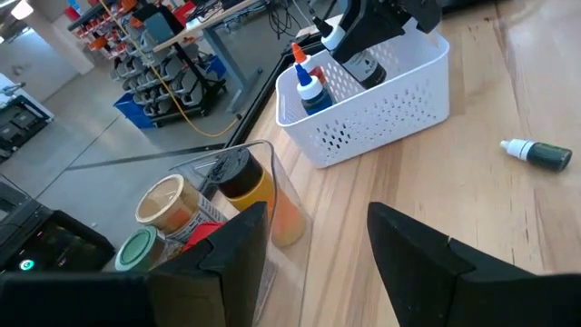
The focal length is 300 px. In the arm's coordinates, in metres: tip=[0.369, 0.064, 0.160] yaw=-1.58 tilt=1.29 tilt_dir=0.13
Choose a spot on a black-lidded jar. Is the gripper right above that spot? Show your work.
Black-lidded jar: at (238, 177)
Going straight down, the gripper lands: below the picture
Offset right in the picture ≈ -0.086 m
Offset up in the picture ≈ 0.119 m
Picture right, in the arm's axes = (cos(yaw), sin(yaw)) = (cos(-1.58), sin(-1.58)) = (-0.009, -1.000)
Picture up, in the arm's axes = (-sin(yaw), cos(yaw)) = (1.000, -0.009)
Move = offset right * picture right + offset up * picture up = -0.086 * (-0.009, -1.000) + 0.119 * (1.000, -0.009) = (0.120, 0.085) m
Goal = tip + move = (0.369, 0.064) + (0.120, 0.085) = (0.489, 0.149) m
Distance to move = sqrt(0.120^2 + 0.085^2) = 0.147 m
Lined up (within 0.02 m)? 0.147 >= 0.02, so no
